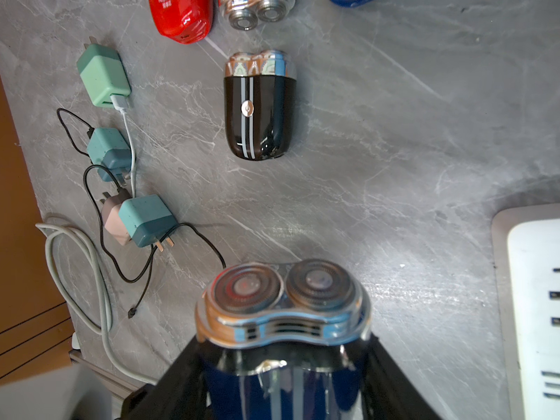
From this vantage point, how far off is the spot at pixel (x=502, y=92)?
Looks like 13.0 centimeters.
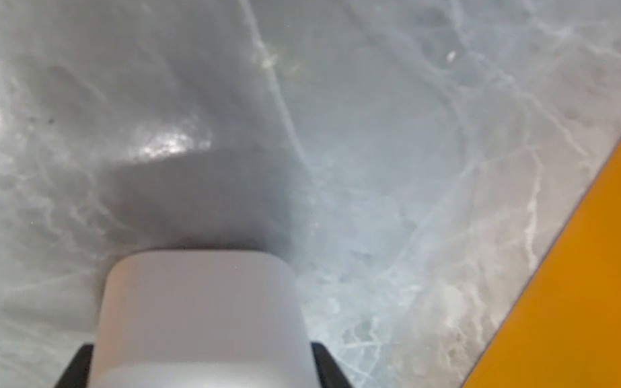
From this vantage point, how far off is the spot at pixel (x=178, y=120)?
Looks like 7.4 centimeters.
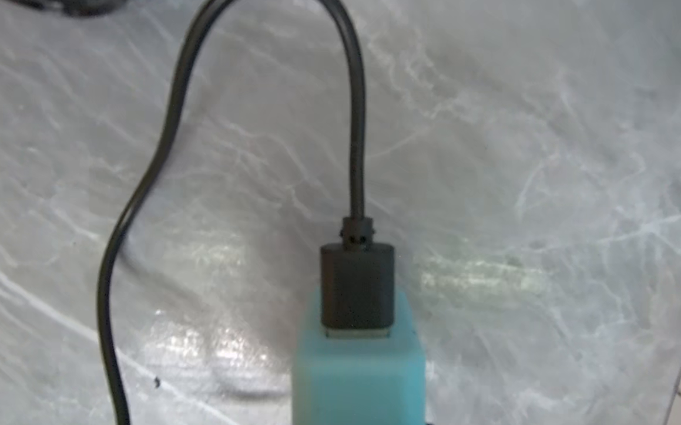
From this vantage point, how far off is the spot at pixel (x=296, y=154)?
Looks like 10.6 centimeters.
